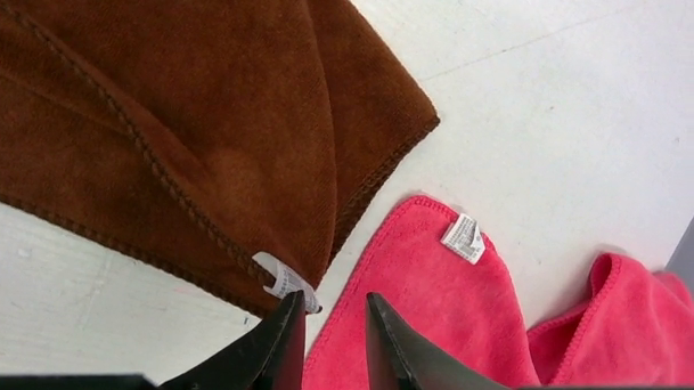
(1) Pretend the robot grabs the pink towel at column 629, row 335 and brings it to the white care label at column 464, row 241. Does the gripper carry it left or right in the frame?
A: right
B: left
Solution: B
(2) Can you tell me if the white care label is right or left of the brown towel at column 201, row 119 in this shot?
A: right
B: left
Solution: A
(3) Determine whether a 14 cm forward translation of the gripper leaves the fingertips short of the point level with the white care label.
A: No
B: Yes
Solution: A
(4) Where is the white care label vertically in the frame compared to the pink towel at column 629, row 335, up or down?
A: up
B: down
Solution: A
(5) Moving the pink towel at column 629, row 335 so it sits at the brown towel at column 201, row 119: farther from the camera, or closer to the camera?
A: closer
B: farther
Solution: A
